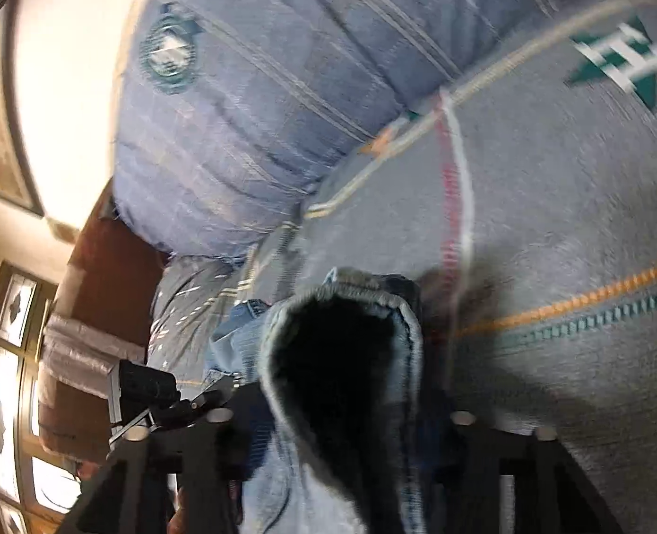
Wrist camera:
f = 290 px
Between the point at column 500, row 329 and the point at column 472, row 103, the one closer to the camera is the point at column 500, row 329.
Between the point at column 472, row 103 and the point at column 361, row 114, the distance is 16.9 cm.
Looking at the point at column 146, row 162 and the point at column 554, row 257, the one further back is the point at column 146, row 162.
